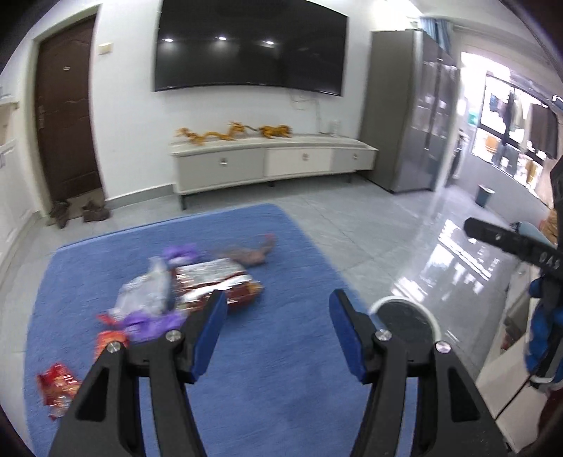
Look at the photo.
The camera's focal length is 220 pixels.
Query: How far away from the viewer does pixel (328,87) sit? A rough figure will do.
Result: 149 centimetres
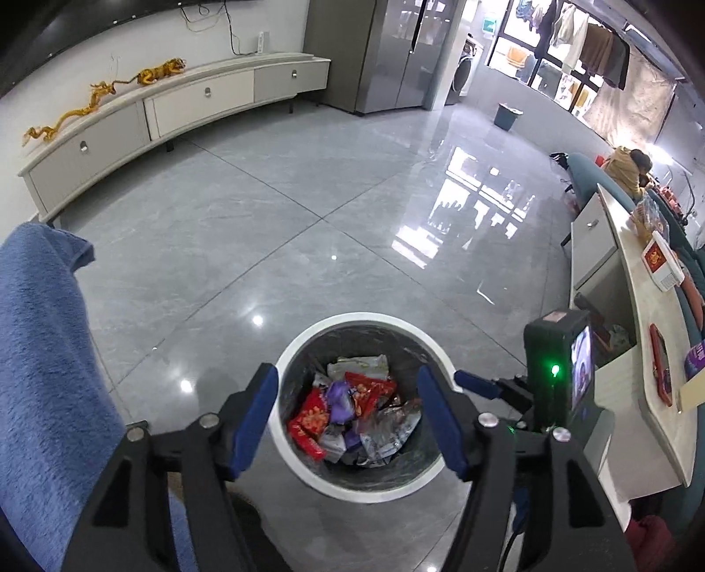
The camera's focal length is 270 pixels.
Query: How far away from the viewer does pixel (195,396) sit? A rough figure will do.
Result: 48 centimetres
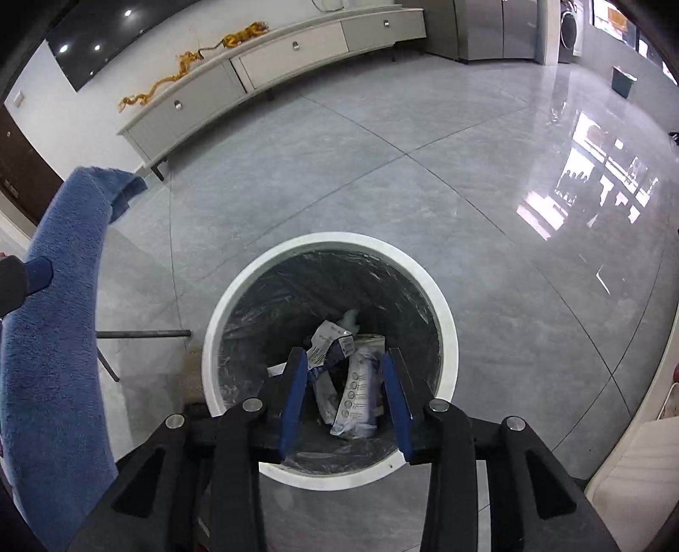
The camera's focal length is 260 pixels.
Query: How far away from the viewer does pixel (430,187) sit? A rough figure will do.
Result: 60 centimetres
